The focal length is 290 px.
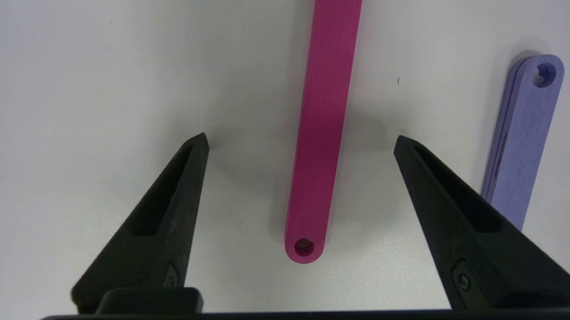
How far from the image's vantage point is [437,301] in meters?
0.15

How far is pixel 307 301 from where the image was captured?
0.473 ft

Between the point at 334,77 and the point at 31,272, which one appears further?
the point at 31,272

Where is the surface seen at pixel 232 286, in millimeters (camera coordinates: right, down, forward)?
(-25, 64, 141)

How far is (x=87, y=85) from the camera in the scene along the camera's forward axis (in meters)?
0.12

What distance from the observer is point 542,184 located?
0.448ft

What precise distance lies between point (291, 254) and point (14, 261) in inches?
5.19

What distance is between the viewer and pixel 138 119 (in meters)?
0.12

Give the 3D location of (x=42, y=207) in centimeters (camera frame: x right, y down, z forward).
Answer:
(-11.1, 2.3, 13.1)

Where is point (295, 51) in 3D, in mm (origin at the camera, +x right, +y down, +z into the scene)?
(6, -45, 121)

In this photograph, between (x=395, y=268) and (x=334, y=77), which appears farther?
(x=395, y=268)

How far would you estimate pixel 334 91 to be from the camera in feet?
0.38

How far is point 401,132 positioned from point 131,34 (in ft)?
0.41

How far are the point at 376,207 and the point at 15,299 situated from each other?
180mm

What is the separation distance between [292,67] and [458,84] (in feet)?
0.24

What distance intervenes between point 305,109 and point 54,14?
0.359 feet

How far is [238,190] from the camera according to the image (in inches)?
5.21

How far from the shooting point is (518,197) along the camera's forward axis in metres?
0.13

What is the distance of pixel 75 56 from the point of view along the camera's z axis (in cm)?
11.9

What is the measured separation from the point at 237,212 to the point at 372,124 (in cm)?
7.4

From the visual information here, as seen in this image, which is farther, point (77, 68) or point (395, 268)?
point (395, 268)
